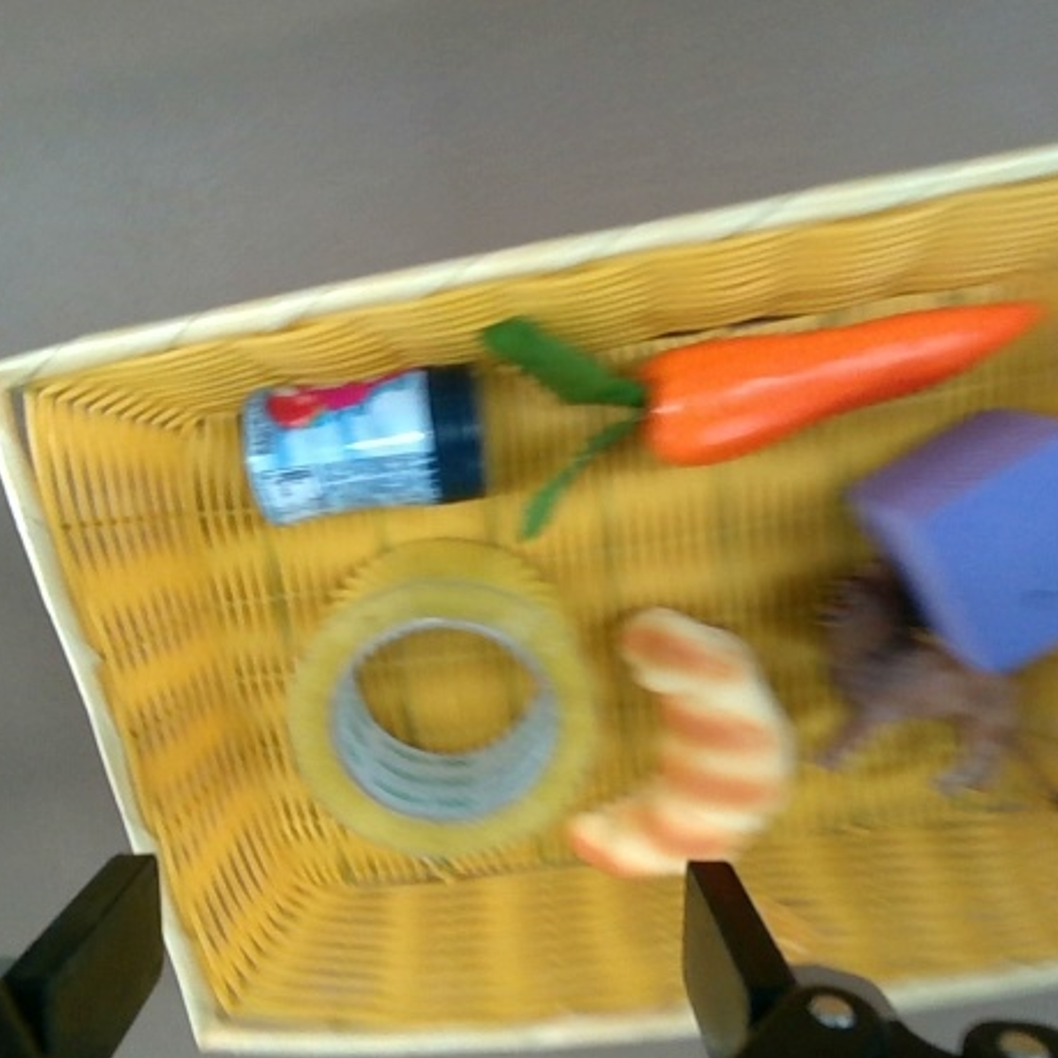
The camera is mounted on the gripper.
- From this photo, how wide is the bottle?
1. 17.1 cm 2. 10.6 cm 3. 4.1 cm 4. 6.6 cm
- 3
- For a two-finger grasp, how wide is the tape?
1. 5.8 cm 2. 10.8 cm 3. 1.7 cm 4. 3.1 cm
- 2
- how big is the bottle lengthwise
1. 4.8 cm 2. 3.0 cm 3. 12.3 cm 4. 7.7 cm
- 4
